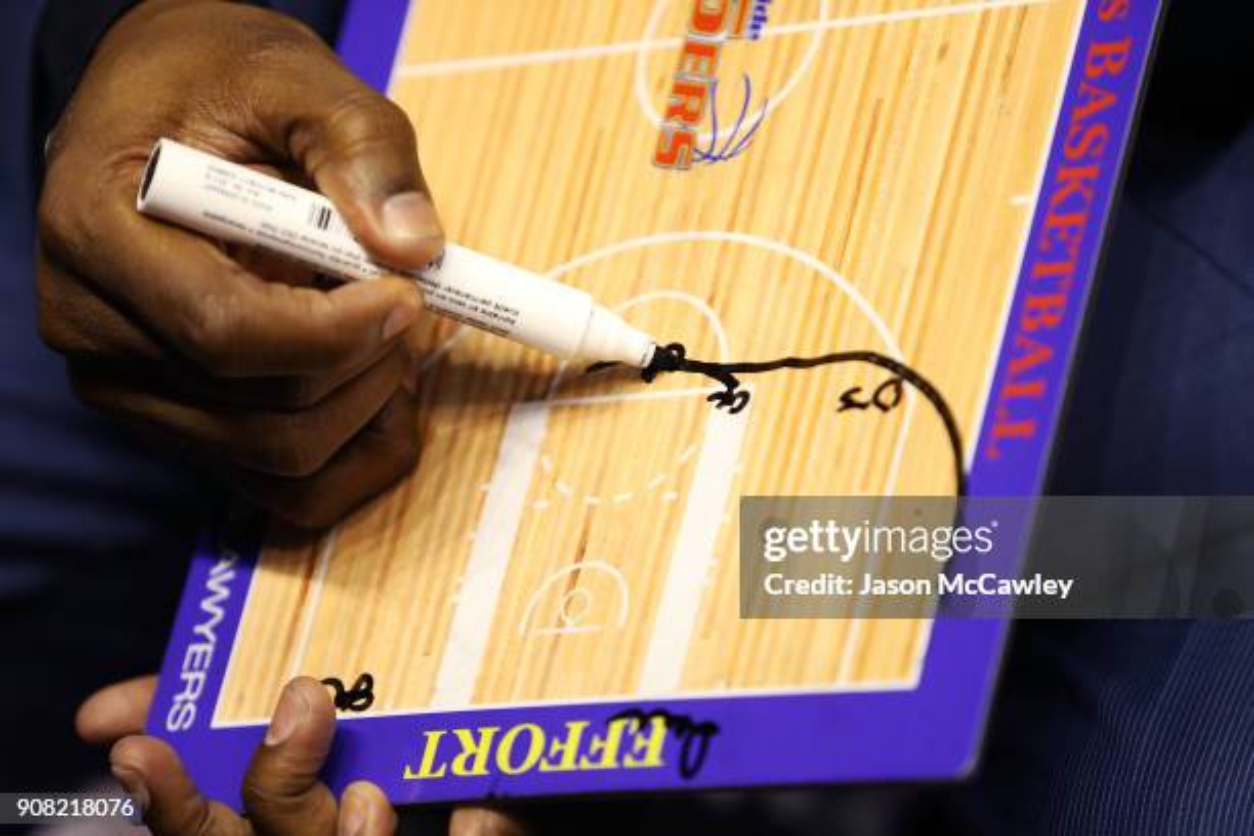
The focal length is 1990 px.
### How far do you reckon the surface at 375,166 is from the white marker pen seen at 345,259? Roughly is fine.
0.02 m

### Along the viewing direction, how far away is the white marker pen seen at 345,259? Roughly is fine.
0.44 m

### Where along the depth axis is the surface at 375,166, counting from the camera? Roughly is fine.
0.44 m

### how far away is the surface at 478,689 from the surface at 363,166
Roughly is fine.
0.12 m

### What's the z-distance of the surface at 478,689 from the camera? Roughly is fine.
0.46 m

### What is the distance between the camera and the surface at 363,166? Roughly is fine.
0.44 m

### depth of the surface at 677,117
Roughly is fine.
0.48 m

